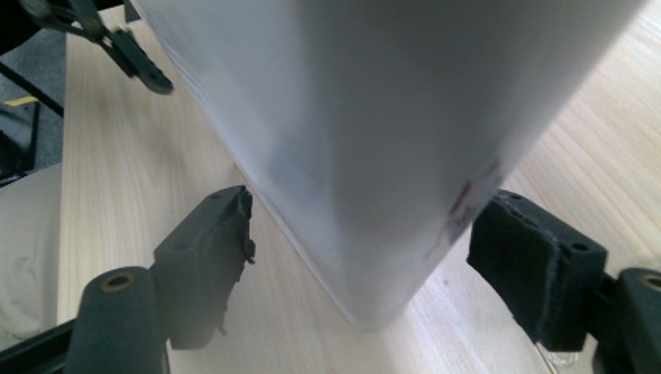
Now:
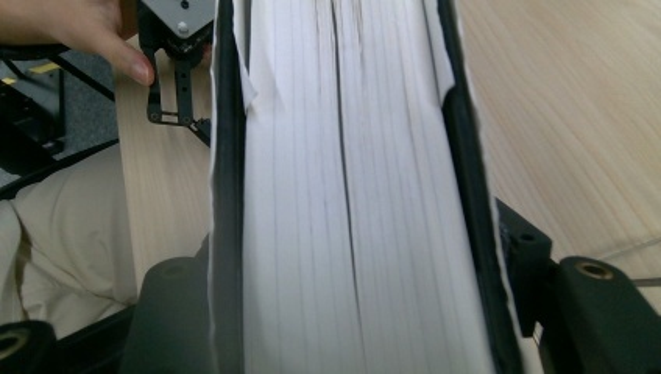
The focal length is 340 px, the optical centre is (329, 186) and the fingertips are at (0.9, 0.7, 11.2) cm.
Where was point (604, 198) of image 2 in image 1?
[618, 210]
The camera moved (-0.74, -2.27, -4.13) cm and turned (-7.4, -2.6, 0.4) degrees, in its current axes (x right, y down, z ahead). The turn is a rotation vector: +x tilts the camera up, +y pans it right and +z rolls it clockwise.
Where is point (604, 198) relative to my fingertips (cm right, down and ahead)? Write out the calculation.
Same point in image 1: (618, 210)
Lens distortion: small
Corrected for the turn = (618, 210) rotated by (7.4, 2.6, -0.4) degrees = (646, 164)
Disparity in x = 646 − 604 = 42 px
Pixels from centre = 646 − 329 = 317 px
Depth = (focal length × move right − pixels from centre × move ahead) ÷ disparity = (340 × (-0.74) − 317 × (-4.13)) ÷ 42 = (-251.6 − (-1309.21)) ÷ 42 = 1057.61 ÷ 42 = 25.2 cm
Right of the camera ≈ 20.6 cm
Down from the camera ≈ 0.9 cm
Offset = (right, down, depth) − fingertips = (20.6, 0.9, 25.2) − (0.9, 0.7, 11.2) = (19.7, 0.2, 14.0) cm
Is that point where the fingertips would close? no
